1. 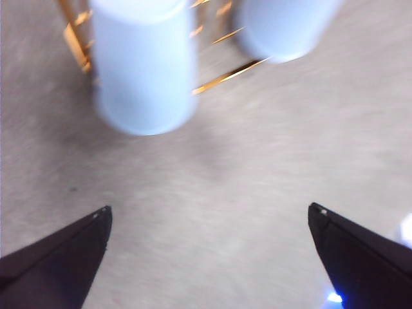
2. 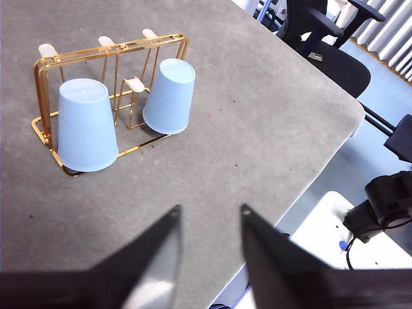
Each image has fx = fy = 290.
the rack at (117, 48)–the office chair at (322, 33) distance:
1322 millimeters.
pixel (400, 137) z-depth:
1485 millimeters.
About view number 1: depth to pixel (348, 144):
341 millimeters.
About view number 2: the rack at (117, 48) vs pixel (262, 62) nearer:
The rack at (117, 48).
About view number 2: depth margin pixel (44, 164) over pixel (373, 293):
381 millimeters.
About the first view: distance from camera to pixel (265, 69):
339 millimeters.
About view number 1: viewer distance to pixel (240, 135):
319 millimeters.
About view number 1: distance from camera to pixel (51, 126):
287 millimeters.
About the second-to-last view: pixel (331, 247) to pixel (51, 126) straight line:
276 millimeters.
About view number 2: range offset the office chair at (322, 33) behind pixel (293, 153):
798 millimeters.
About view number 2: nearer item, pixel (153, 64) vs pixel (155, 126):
Pixel (155, 126).
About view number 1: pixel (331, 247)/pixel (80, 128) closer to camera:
Pixel (331, 247).
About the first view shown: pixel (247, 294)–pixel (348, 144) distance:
201 millimeters.
